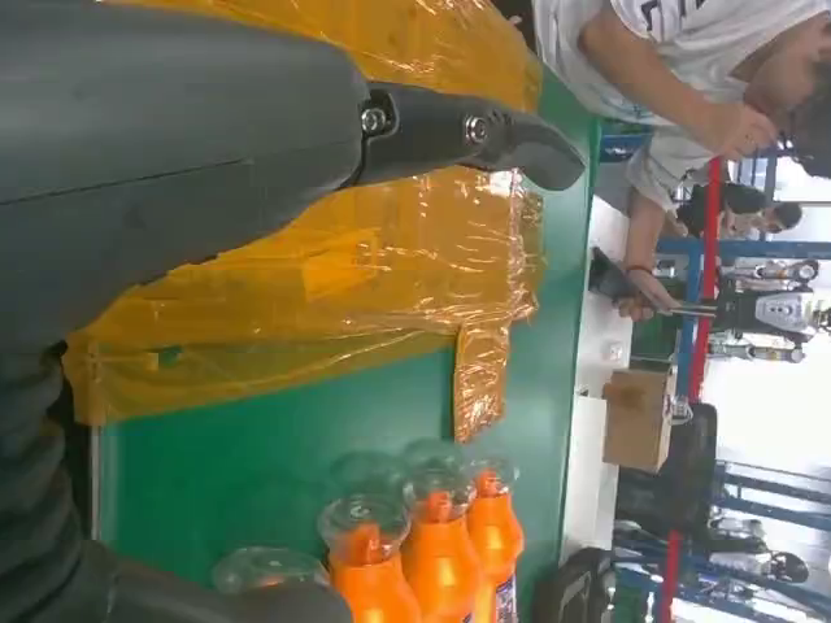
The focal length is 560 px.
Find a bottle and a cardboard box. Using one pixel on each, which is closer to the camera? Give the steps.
Bottle: pixel (361, 522), depth ≈ 37.7 cm
Cardboard box: pixel (636, 431), depth ≈ 118.9 cm
Comparison: 37.7 < 118.9
Closer: bottle
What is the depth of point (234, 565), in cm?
30.3
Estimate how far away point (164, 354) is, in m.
0.263
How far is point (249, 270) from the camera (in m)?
0.303
